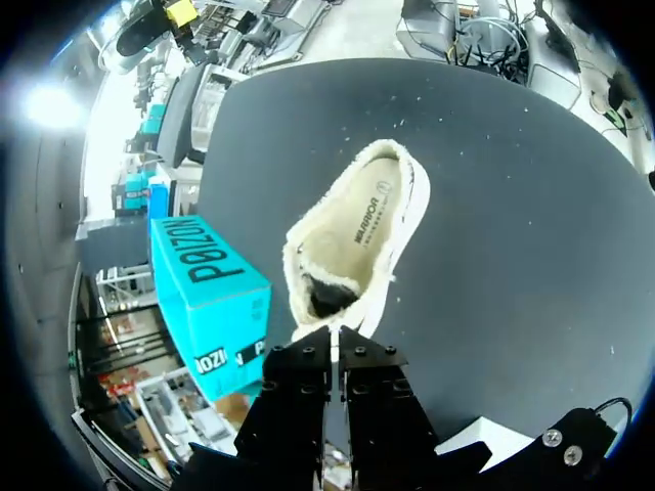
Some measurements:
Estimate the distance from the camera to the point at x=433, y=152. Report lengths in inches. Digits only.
7.5
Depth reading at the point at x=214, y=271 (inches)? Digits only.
13.0
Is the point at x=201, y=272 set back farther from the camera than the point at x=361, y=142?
yes
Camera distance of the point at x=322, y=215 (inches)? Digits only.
7.2
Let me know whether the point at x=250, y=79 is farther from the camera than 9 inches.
yes
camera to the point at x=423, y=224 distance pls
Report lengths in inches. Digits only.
8.2
